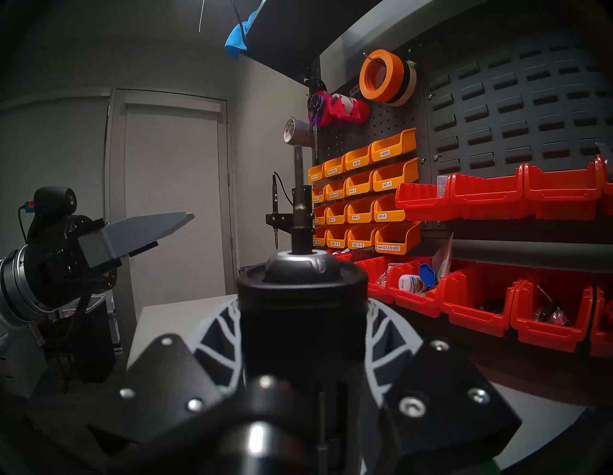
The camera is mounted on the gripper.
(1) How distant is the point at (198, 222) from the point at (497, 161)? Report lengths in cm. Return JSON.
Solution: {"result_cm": 224.4}
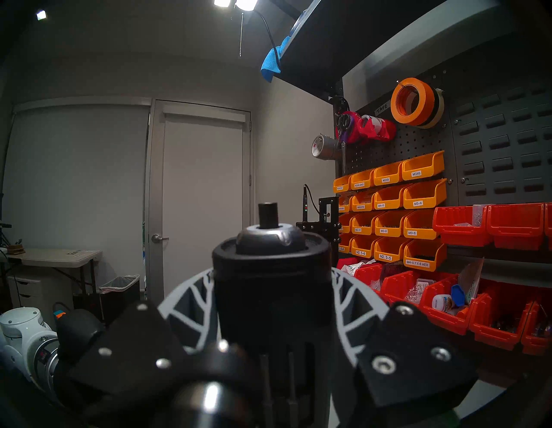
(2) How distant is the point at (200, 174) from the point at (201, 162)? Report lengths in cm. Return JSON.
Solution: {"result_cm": 13.0}
